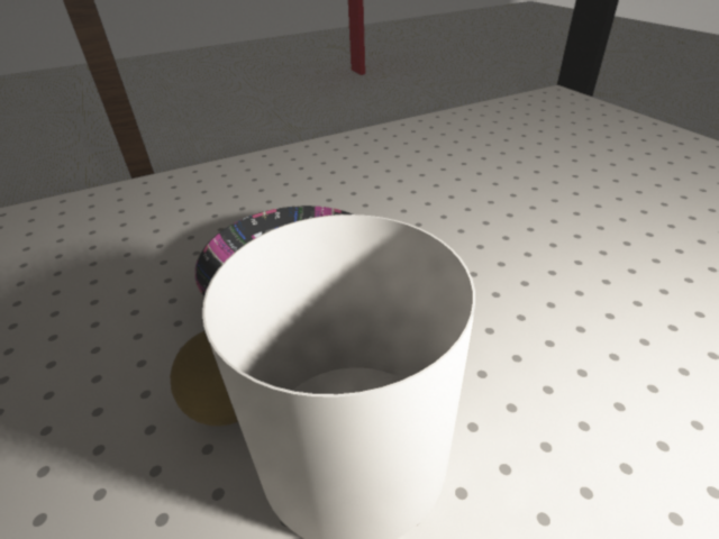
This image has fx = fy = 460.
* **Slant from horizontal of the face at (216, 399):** 66°
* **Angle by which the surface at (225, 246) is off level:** 57°
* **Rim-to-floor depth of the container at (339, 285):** 0.14 metres
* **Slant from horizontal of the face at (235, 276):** 90°
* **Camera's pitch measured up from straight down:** 52°
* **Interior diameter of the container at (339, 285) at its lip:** 0.12 metres
